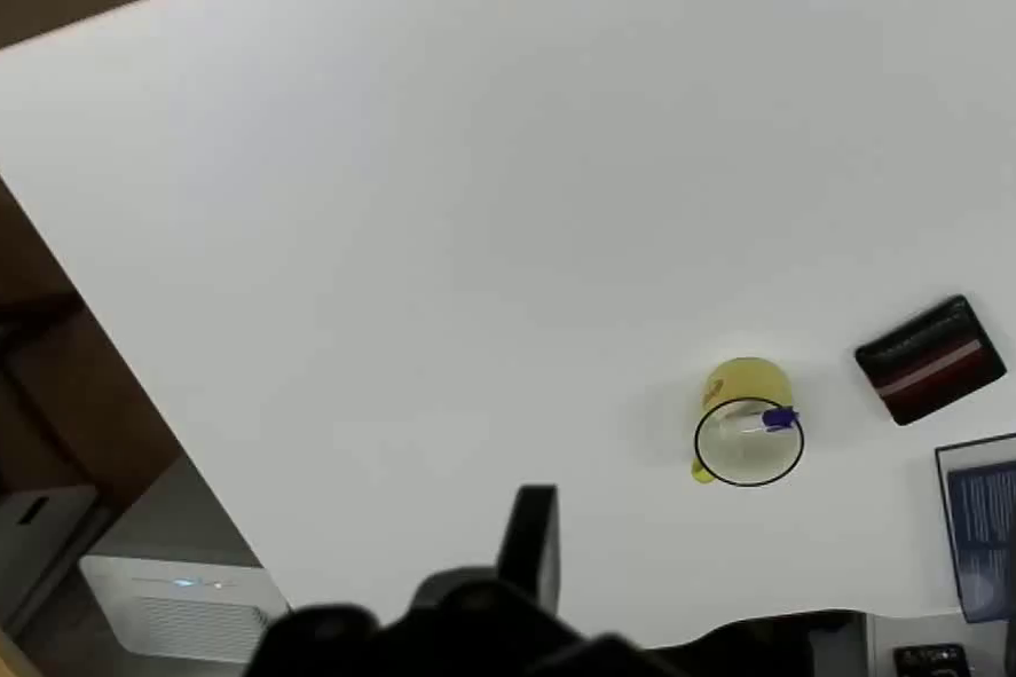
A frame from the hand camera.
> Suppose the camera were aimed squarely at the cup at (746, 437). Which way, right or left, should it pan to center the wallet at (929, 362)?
right
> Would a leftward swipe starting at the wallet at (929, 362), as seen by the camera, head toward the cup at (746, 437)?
yes
